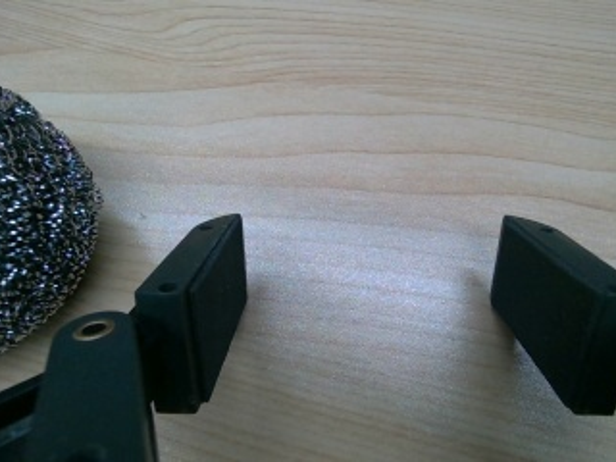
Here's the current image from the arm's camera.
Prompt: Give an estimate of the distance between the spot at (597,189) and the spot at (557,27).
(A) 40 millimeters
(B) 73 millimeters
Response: (B) 73 millimeters

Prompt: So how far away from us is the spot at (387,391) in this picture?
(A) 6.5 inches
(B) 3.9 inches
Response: (B) 3.9 inches

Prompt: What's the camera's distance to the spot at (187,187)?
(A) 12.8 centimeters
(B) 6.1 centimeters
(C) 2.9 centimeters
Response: (A) 12.8 centimeters

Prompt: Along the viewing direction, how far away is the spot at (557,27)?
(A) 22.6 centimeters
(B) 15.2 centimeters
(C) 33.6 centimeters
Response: (B) 15.2 centimeters

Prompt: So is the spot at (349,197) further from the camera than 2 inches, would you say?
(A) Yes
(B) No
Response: (A) Yes

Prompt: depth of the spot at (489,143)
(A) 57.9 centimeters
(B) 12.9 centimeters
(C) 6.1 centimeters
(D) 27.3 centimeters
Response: (B) 12.9 centimeters

